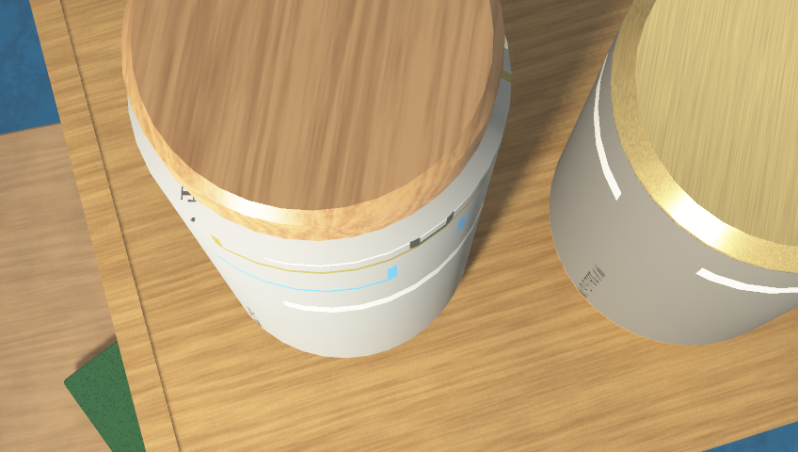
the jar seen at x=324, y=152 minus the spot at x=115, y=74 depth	-16.2 centimetres
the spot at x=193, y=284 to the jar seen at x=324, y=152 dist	15.8 centimetres
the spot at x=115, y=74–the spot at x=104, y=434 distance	62.0 centimetres
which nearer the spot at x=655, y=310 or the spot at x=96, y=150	the spot at x=655, y=310
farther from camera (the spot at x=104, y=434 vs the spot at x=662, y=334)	the spot at x=104, y=434
